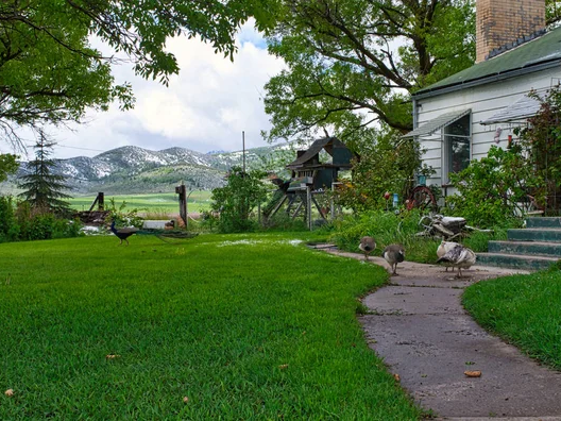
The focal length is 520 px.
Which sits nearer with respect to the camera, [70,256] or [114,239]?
[70,256]

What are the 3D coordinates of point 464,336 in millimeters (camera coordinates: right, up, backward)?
(1451, -991, -4120)

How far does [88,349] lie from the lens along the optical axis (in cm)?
369

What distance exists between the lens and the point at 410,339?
4025 millimetres

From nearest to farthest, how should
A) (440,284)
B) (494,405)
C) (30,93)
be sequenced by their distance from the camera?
(494,405) → (440,284) → (30,93)

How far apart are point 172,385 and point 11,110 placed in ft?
63.0

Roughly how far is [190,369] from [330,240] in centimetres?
896

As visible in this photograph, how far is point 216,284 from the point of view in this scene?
633 centimetres

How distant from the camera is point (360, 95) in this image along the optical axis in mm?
21335

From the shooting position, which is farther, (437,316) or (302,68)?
(302,68)

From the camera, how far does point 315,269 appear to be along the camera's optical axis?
7.47 meters

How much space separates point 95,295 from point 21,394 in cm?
285

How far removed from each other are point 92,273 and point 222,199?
9982 millimetres

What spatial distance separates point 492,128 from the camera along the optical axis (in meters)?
11.8

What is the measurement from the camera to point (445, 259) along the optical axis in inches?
274

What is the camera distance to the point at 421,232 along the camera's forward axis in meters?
9.92

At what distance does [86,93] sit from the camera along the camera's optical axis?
1764 cm

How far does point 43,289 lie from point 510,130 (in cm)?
949

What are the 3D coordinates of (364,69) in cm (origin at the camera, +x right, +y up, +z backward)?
(345, 576, -2140)

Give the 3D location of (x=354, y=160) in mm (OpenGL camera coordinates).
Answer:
(2166, 1480, -15348)

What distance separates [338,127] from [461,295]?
18127mm

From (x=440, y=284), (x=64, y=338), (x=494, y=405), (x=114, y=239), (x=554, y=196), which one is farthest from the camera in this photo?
(x=114, y=239)

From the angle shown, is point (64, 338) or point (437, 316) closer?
point (64, 338)
